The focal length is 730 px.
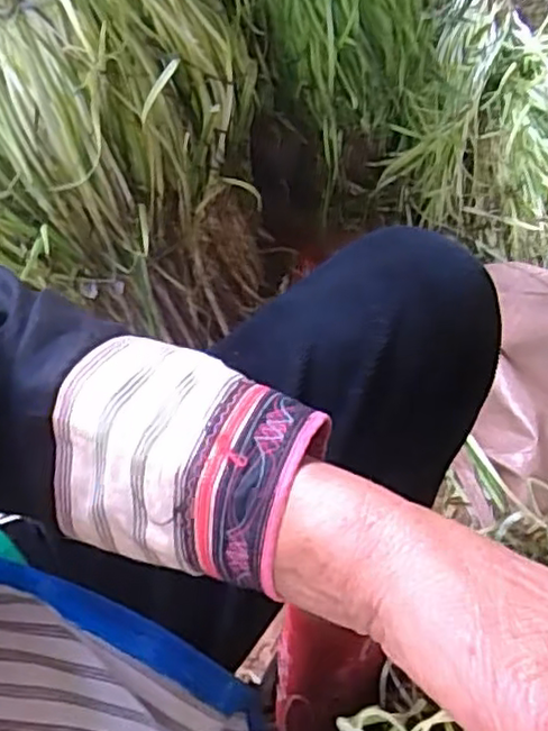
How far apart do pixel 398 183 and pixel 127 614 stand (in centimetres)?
76.7

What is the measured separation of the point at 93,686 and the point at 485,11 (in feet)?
3.643

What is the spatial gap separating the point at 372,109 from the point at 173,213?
298 millimetres

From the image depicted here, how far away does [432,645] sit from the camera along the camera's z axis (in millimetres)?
211

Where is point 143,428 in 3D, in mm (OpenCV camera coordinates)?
(-47, 22, 266)

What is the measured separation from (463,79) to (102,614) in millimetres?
909

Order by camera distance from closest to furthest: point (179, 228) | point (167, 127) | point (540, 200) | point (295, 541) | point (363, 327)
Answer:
point (295, 541), point (363, 327), point (167, 127), point (179, 228), point (540, 200)

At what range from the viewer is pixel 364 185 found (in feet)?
3.536

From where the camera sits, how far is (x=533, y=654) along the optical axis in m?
0.200

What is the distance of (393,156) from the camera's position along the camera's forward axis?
1.004 meters

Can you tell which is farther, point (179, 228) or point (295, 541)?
point (179, 228)

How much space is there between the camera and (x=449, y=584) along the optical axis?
0.709 feet

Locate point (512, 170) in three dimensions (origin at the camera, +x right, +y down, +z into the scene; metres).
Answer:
(0.323, -0.265, 0.964)

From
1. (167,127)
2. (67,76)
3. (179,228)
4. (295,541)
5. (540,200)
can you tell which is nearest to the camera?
(295,541)

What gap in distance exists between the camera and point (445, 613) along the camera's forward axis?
0.212m

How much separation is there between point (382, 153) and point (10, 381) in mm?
827

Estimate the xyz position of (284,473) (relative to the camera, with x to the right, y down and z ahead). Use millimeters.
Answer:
(4, 35, 250)

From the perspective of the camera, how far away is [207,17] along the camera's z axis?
68.0 cm

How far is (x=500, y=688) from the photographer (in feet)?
0.652

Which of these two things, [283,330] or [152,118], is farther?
[152,118]

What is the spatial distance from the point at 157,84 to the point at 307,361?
35.3 cm

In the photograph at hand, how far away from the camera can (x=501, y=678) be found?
7.85 inches

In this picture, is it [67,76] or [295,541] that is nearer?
[295,541]
